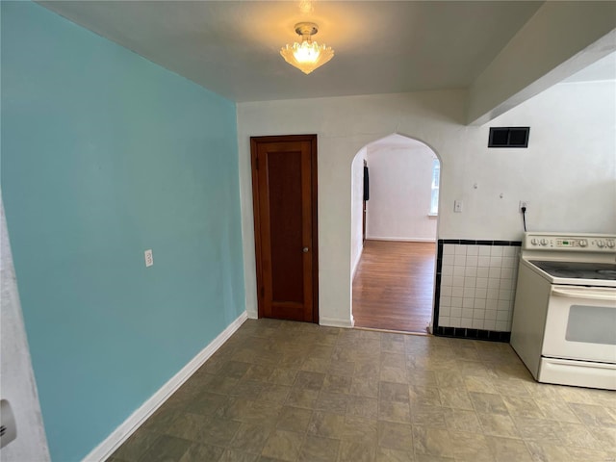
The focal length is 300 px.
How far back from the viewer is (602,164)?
2.62 meters

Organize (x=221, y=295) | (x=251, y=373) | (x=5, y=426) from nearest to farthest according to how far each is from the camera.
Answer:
(x=5, y=426) < (x=251, y=373) < (x=221, y=295)

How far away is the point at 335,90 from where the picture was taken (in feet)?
9.16

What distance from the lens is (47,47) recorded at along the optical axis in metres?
1.46

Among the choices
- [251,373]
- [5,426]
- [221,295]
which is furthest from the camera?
[221,295]

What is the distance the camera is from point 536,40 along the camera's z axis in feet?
5.13

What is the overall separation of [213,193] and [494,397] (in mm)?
2853

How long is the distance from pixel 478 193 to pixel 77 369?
3.31 meters

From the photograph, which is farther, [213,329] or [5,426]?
[213,329]

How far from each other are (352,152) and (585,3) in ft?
6.53

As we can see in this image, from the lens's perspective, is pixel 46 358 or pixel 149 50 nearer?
pixel 46 358

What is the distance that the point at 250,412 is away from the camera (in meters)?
2.12

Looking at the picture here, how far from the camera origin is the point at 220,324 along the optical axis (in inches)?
119

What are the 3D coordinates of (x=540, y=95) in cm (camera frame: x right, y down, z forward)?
(205, -119, 264)

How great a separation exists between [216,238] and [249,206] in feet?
2.08

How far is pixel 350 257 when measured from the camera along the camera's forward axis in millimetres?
3281

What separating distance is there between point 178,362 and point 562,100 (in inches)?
155

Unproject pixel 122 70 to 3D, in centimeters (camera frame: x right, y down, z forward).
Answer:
(-115, -99, 185)

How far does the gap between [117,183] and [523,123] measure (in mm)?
3273

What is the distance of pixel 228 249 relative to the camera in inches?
124

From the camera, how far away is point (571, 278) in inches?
88.2

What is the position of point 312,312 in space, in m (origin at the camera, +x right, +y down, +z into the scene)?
(0.05, 0.93, 3.42)
